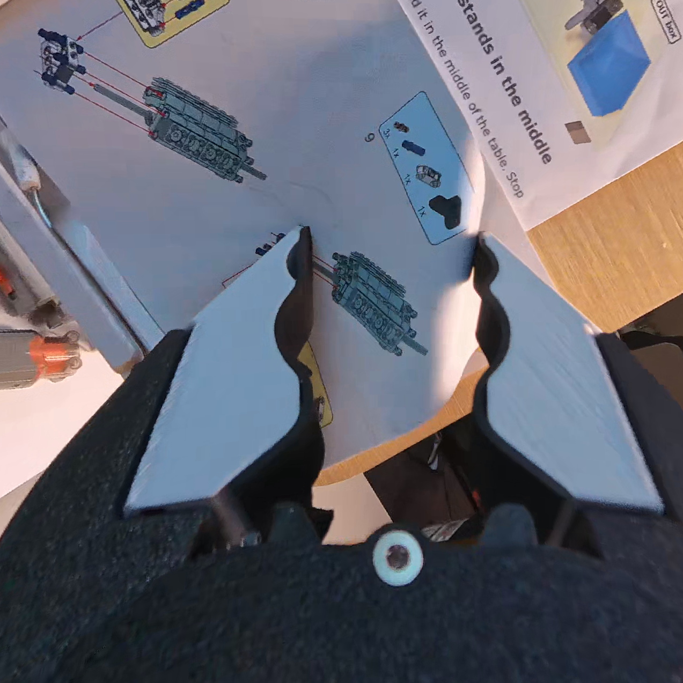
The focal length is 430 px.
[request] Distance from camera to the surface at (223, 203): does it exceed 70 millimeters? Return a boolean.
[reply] True
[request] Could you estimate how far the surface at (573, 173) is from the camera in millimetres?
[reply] Around 129 millimeters
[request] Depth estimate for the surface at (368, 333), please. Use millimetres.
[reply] Around 146 millimeters
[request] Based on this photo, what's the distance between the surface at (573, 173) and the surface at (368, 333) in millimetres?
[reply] Around 87 millimeters
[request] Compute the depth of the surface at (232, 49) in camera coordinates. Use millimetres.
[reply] Around 128 millimeters
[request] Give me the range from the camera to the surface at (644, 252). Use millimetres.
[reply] Around 137 millimeters
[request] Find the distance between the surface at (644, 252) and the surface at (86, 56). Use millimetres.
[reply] Around 193 millimeters
